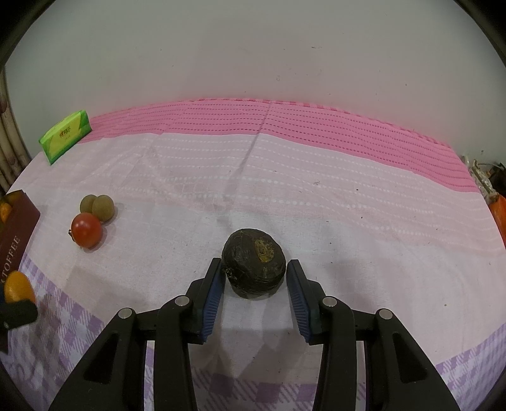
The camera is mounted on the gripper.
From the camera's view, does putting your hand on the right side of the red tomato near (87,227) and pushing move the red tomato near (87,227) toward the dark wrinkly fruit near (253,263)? no
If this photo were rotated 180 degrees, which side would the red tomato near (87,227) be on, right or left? right
